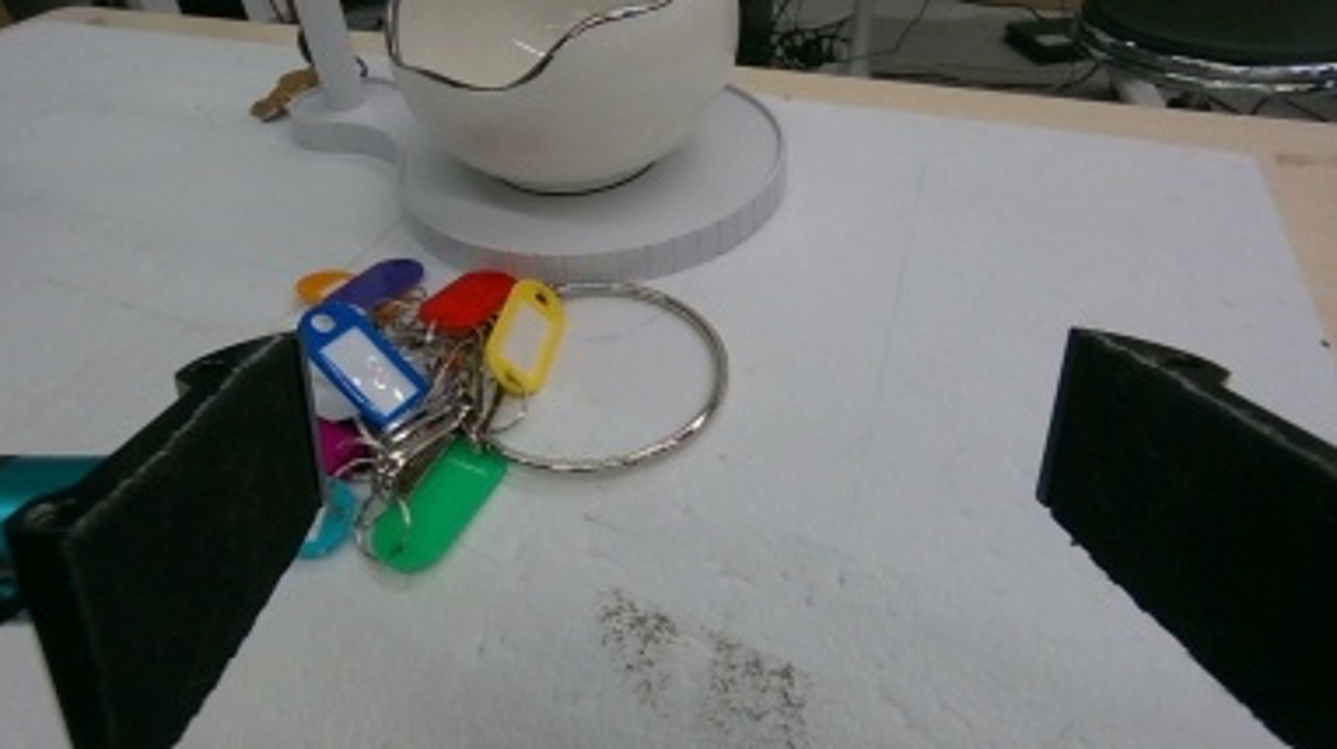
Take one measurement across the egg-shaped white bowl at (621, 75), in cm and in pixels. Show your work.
Actual size ≈ 12.8 cm
Opposite edges: (390, 50), (733, 50)
Size in the image = 733 − 390 = 343 px
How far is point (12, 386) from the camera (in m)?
0.262
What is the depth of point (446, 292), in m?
0.261
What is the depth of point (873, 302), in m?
0.262
